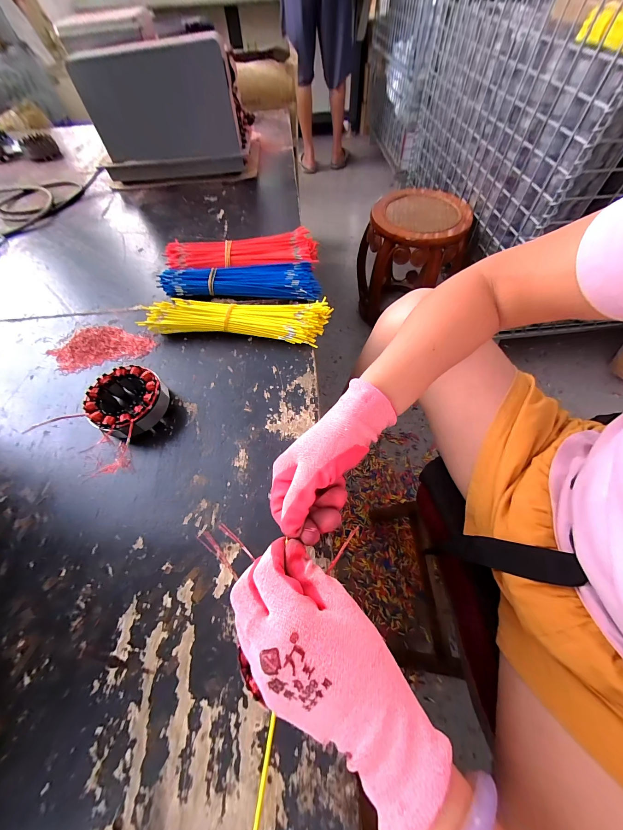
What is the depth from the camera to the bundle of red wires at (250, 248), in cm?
49.3
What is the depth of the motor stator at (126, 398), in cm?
35.2
